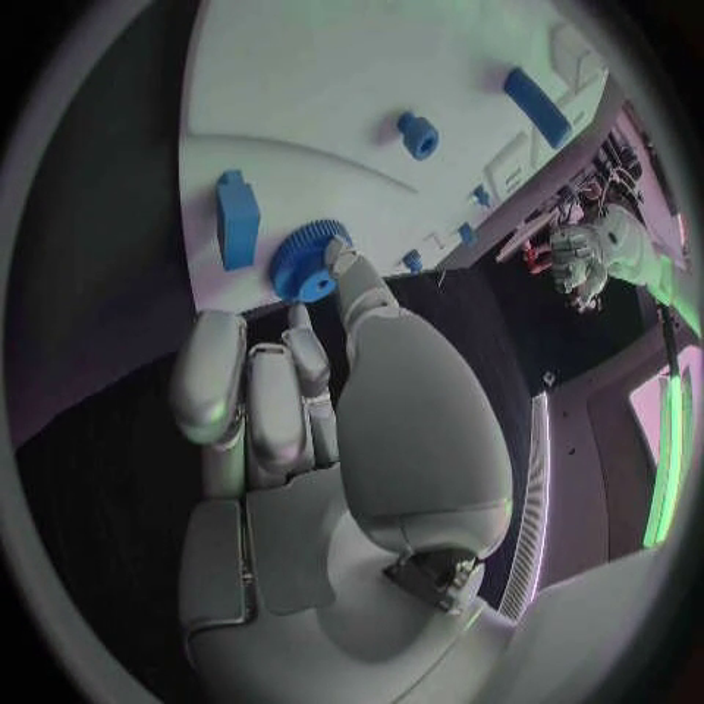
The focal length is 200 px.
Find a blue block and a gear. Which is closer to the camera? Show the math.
Blue block: pixel (235, 219), depth ≈ 4.9 cm
Gear: pixel (305, 263), depth ≈ 11.1 cm
Depths: 4.9 < 11.1
Closer: blue block
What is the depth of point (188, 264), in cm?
7.7
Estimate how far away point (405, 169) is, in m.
0.086
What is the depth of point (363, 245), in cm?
15.8
